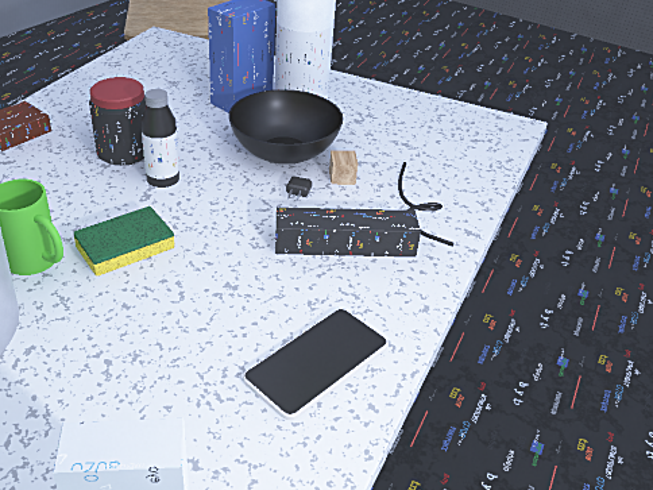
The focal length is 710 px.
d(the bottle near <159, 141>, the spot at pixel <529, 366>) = 1216 mm
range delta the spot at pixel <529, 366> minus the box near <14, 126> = 781 mm
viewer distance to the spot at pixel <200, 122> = 1143 mm
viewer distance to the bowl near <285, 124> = 1125 mm
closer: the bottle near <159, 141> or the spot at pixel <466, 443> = the bottle near <159, 141>
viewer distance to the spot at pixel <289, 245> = 886 mm
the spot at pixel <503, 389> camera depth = 1755 mm
